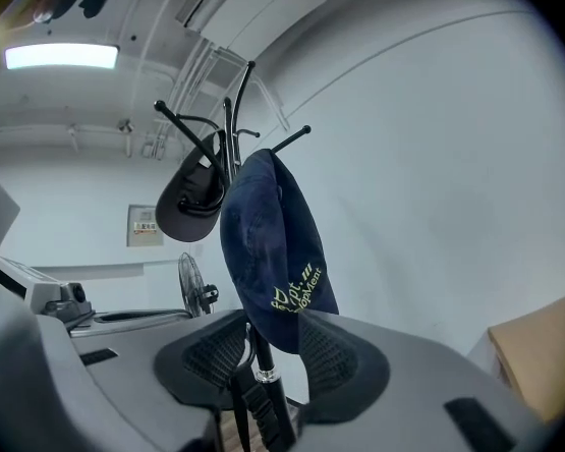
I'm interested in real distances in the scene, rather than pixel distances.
Q: how far away is point (194, 290) from point (314, 181)
A: 1.158 metres
Q: what is distance between point (371, 265) and point (260, 147)
A: 1.131 metres
Q: Where along the depth axis is point (178, 145), counting from the camera?
A: 1.826 metres
Q: How far into the scene is point (194, 290), counting from the camera?
A: 1.038 metres
Q: what is distance of point (314, 181) to the camera
A: 0.847 metres
